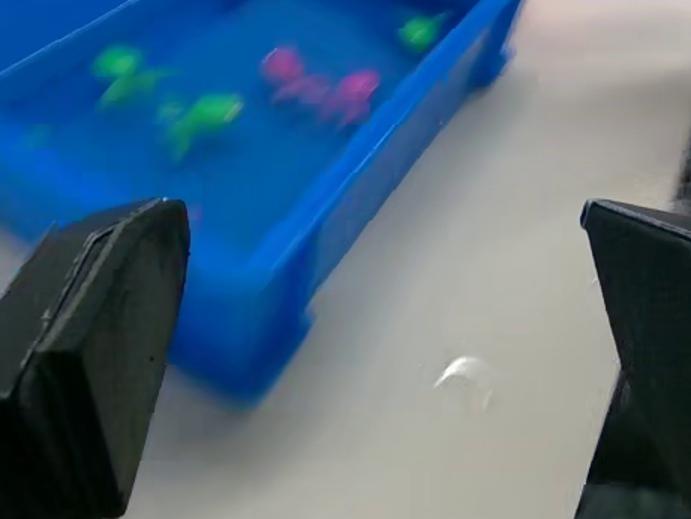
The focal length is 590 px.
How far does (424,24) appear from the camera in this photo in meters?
0.34

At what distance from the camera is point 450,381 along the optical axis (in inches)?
9.19

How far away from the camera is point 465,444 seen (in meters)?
0.22

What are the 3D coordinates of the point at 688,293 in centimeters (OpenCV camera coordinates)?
(4.1, 0.4, 7.0)

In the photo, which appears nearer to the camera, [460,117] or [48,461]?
[48,461]

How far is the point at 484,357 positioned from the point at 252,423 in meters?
0.10

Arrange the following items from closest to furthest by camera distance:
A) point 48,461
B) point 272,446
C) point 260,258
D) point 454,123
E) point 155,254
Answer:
point 48,461 < point 155,254 < point 260,258 < point 272,446 < point 454,123

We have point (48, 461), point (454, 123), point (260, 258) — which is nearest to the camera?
point (48, 461)

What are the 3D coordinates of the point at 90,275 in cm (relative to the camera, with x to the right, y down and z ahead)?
(-2.8, 0.2, 6.5)

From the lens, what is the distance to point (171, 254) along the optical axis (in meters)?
0.09

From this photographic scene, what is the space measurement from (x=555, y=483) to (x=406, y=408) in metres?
0.06

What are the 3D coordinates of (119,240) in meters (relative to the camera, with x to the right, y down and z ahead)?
(-0.028, -0.002, 0.071)

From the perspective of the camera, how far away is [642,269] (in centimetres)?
8.1

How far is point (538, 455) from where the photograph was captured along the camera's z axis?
0.727 feet

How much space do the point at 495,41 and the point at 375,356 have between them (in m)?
0.19

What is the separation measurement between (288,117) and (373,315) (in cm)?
10.7

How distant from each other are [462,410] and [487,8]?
172 mm

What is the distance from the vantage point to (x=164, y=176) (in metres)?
0.25

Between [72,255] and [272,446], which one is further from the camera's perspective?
[272,446]

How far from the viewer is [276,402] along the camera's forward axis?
0.704 ft

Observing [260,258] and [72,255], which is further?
[260,258]

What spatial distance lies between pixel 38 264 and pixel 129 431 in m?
0.02

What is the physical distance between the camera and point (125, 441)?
70 millimetres
